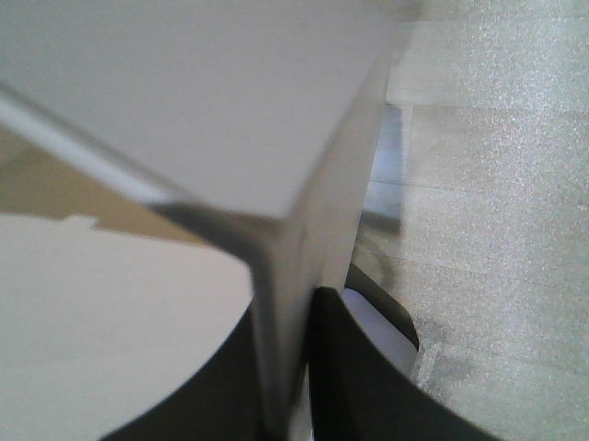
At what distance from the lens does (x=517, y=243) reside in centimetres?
65.3

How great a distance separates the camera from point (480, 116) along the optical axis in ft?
2.282

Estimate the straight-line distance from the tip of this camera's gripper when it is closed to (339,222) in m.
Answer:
0.047

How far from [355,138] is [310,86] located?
40 millimetres

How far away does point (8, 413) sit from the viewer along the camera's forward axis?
0.237m

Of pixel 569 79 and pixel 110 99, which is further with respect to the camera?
pixel 569 79

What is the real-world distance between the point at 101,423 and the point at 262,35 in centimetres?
21.7

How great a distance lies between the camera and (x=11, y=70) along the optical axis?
0.072m

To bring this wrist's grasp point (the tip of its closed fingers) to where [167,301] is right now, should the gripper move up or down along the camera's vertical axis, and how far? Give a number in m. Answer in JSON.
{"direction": "down", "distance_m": 0.030}

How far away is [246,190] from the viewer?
0.227 feet

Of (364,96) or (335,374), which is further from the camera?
(364,96)

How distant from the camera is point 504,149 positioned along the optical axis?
0.676m

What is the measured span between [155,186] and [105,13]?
0.043m

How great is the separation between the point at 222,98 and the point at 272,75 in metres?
0.017

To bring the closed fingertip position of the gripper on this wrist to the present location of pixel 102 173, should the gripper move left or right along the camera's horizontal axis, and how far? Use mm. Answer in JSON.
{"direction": "left", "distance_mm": 30}

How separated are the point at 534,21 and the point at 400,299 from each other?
0.441m

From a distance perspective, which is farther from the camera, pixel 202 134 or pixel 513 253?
pixel 513 253

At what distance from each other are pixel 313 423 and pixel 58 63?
0.256 feet

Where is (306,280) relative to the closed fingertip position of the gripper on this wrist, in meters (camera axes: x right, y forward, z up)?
(0.003, -0.011, 0.012)

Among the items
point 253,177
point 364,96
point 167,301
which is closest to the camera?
point 253,177

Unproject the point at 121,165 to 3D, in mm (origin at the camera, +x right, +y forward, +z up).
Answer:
(-26, 68, 6)

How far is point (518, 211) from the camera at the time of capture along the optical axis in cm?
65.5

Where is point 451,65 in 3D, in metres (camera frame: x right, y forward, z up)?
(0.247, 0.729, 0.225)

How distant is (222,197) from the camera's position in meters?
0.067

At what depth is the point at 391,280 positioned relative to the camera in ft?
2.627

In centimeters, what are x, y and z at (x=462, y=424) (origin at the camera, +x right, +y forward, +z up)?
(2.3, 6.3, -3.0)

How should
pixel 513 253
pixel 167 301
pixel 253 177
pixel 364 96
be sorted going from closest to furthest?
1. pixel 253 177
2. pixel 364 96
3. pixel 167 301
4. pixel 513 253
